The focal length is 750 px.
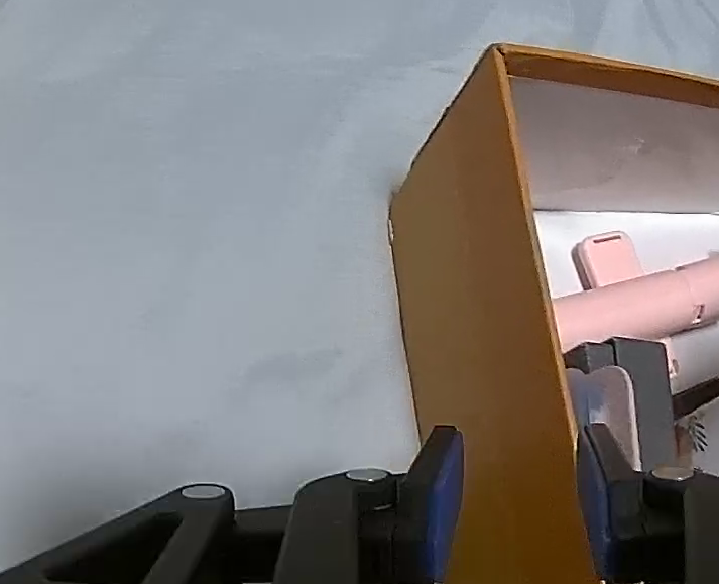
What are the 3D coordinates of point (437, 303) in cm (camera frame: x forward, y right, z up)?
(27.7, 2.8, -0.4)

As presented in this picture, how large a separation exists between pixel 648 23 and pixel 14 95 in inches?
14.84

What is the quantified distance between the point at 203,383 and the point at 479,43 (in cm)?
23.1

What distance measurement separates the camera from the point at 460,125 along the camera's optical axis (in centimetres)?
25.2

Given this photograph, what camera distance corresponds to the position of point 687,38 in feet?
1.473

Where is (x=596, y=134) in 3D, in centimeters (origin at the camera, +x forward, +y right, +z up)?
(28.5, 9.3, 6.3)

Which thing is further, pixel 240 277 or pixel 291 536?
pixel 240 277

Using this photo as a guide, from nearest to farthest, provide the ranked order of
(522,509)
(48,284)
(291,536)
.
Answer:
(291,536), (522,509), (48,284)

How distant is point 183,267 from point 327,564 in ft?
0.768

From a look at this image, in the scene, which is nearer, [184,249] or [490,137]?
[490,137]

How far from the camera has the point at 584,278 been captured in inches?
13.38

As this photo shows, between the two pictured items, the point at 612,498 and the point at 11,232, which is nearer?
the point at 612,498

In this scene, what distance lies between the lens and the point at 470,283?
249mm

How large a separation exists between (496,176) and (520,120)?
5.2 cm

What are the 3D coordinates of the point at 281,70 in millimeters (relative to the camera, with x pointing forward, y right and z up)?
(350, -40, 104)

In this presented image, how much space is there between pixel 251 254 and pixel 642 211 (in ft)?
0.649

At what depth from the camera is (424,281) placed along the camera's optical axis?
290mm

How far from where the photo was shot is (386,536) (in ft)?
0.340

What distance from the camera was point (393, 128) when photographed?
354 millimetres

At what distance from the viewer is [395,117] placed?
1.168 ft

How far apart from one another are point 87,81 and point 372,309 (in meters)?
0.166

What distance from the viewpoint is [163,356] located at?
0.946 ft

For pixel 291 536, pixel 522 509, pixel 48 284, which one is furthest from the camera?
pixel 48 284
